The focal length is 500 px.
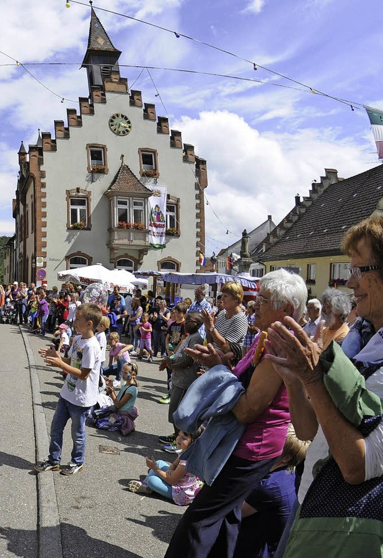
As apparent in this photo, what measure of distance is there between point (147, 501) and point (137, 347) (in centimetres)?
1092

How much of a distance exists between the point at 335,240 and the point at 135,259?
12.4 metres

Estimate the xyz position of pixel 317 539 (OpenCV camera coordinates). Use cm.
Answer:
(40, 82, 158)

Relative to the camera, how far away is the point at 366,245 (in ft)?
6.17

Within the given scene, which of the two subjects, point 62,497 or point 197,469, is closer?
point 197,469

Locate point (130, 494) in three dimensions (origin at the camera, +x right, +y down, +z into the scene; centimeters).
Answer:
(-58, 203, 471)

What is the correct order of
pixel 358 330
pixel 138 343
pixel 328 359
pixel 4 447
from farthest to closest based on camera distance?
pixel 138 343 → pixel 4 447 → pixel 358 330 → pixel 328 359

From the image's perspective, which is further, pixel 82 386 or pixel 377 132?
pixel 377 132

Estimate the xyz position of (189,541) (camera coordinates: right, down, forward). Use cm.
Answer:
(-1, 140, 266)

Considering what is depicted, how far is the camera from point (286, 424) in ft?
9.25

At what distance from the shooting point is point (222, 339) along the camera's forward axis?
3.91 meters

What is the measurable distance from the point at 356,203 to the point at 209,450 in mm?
26342

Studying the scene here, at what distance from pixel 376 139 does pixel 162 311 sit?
7.71 metres

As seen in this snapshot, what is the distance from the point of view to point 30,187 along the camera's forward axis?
3405 cm

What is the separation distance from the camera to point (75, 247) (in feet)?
100

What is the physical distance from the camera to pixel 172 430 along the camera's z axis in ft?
23.5

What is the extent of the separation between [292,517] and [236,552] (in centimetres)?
80

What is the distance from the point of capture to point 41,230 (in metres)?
30.0

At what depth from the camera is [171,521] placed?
427 centimetres

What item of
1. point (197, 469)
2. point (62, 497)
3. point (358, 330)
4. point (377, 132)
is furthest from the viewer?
point (377, 132)

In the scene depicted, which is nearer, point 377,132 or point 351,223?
point 377,132

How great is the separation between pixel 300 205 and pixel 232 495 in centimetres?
3280

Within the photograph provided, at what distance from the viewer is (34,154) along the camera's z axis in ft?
98.5
